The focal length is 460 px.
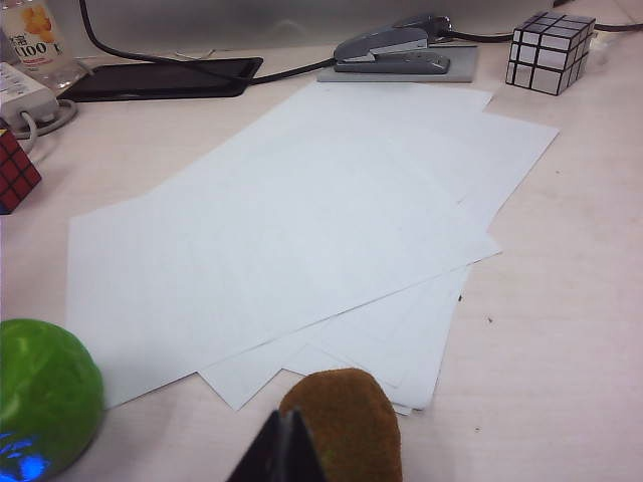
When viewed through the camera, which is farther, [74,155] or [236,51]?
[236,51]

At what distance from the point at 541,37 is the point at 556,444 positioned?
14.93 inches

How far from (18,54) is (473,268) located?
64.8 centimetres

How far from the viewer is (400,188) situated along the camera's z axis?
1.258 feet

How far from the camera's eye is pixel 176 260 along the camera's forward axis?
1.156ft

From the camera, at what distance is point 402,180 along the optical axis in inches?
15.40

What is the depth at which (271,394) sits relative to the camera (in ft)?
0.855

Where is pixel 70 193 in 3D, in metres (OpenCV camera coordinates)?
(-0.247, -0.045, 0.442)

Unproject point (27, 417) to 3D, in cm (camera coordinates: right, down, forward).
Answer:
(-13.3, 7.9, 20.3)

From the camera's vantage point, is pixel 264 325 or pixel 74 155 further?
pixel 74 155

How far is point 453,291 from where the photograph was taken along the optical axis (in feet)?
0.975

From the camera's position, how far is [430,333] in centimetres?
27.6

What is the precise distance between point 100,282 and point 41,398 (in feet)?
0.483

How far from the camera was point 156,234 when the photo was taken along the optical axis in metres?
0.379

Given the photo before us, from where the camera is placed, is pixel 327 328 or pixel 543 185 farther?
pixel 543 185

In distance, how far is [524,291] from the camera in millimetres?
290

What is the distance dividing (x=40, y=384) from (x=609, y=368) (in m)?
0.286

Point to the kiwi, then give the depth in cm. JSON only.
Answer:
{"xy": [343, 421], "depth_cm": 19.2}
